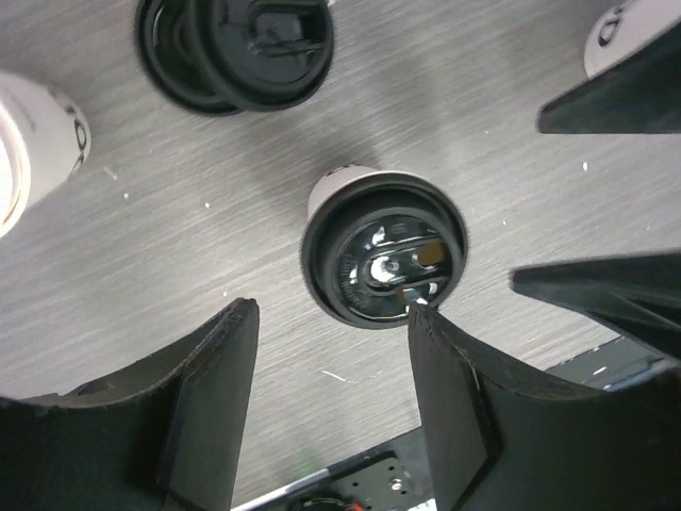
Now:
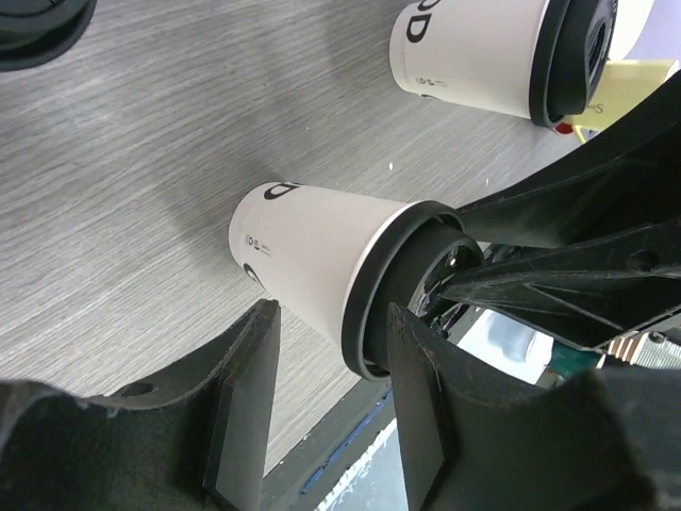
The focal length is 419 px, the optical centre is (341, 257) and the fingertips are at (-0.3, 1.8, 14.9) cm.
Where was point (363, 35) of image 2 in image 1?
[551, 48]
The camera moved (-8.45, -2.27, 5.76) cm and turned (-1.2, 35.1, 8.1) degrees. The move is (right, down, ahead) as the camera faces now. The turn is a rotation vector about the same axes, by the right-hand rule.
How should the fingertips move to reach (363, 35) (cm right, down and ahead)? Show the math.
In image 1: (551, 48)
Lens distortion: small
With the camera's turn undone = (551, 48) rotated by (1.2, -35.1, -8.1) degrees = (251, 46)
Disparity in x = 251 − 363 = -112 px
Pixels from centre = 251 − 341 = -90 px
Depth = (focal length × move right − pixels from centre × move ahead) / disparity = (419 × (-8.45) − (-90) × 5.76) / (-112) = (-3540.55 − (-518.4)) / (-112) = -3022.15 / (-112) = 27.0 cm
Right of the camera = (x − centre x) × depth / focal length = (363 − 341) × 27.0 / 419 = 1.4 cm
Down from the camera = (y − centre y) × depth / focal length = (35 − 257) × 27.0 / 419 = -14.3 cm
Offset = (right, down, depth) − fingertips = (1.4, -14.3, 27.0) − (-0.3, 1.8, 14.9) = (1.7, -16.1, 12.1) cm
If I closed now, would that point be between the fingertips? no
